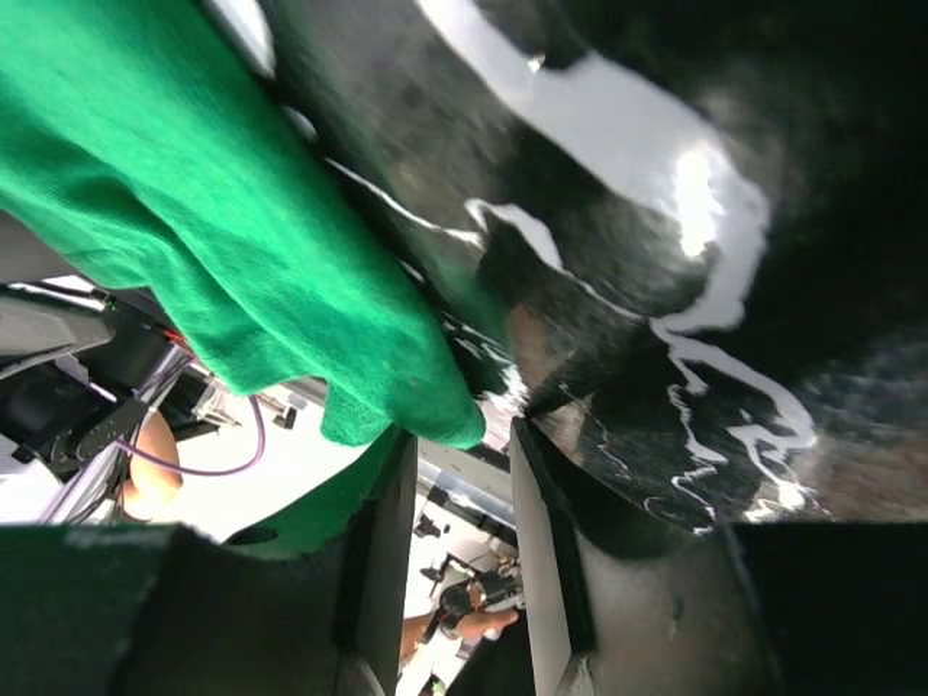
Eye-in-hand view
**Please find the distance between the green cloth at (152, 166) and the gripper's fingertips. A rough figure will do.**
9 cm

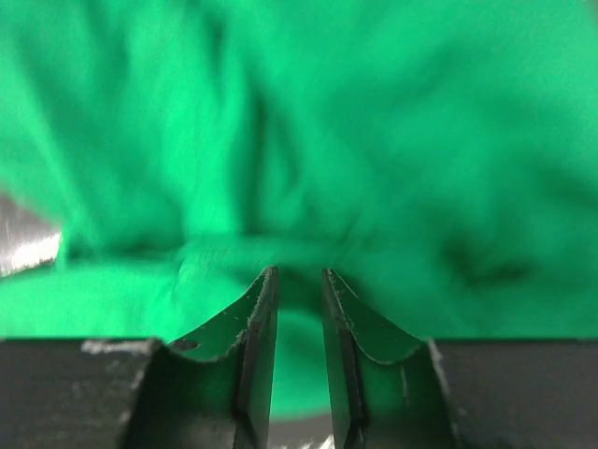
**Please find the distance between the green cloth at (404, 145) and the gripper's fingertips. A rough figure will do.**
7 cm

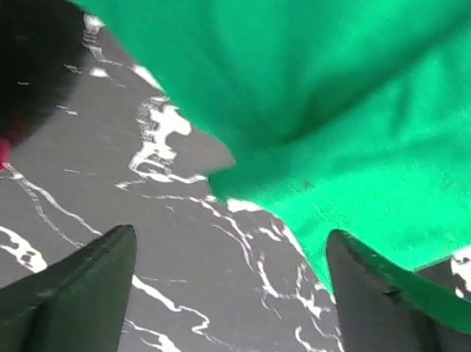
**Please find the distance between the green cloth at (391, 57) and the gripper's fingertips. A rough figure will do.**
7 cm

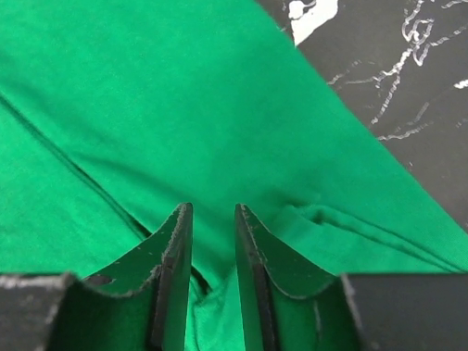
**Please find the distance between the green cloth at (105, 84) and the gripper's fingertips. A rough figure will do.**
9 cm

